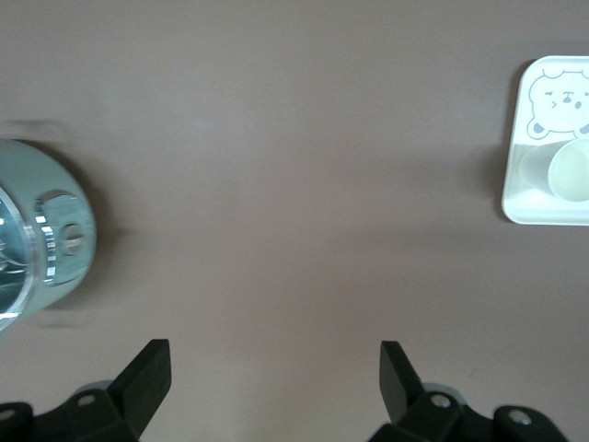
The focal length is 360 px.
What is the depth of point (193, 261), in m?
0.543
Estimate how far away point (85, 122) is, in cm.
50.2
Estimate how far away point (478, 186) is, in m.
0.504
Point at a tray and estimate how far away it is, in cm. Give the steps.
Location: (545, 210)
Edges: (545, 57), (545, 225)
Size in the image = 225 - 57 = 168 px
Actual size ≈ 22.3 cm
Depth = focal length * actual size / size in the image = 360 * 22.3 / 168 = 47.8 cm
